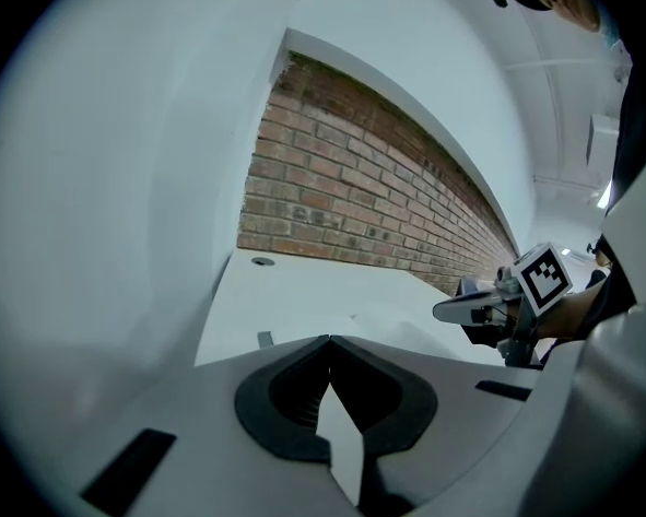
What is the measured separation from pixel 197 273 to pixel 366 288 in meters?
0.444

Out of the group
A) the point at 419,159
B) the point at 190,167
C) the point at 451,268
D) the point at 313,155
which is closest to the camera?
the point at 190,167

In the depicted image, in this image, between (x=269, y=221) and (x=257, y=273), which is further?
(x=269, y=221)

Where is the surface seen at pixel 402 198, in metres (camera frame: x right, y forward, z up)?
(0.366, 0.693, 0.278)

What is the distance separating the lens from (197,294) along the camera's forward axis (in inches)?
12.92

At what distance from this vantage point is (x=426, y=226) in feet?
2.675

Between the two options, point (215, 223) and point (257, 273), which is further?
point (257, 273)

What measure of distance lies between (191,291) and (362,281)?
47.3cm

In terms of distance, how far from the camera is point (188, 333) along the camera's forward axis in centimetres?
34.4

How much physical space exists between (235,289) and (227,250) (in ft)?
0.587

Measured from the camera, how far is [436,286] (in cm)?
106.8

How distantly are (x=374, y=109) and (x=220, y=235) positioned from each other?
2.327 ft

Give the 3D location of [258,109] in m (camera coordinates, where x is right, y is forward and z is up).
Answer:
(-0.186, 0.361, 0.423)

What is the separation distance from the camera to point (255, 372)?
0.064 meters

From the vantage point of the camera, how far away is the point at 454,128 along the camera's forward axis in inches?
19.33

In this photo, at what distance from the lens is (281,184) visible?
1.636ft

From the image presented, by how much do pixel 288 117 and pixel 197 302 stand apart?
23.28 inches

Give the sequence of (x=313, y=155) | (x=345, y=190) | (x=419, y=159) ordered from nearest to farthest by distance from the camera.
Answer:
(x=313, y=155) → (x=345, y=190) → (x=419, y=159)

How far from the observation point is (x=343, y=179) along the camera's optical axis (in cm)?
56.7

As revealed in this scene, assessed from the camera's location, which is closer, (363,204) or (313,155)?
(313,155)

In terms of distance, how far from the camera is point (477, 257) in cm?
125.7

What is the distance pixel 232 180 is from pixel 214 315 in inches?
11.96

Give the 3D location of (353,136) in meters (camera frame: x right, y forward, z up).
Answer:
(0.110, 0.522, 0.451)
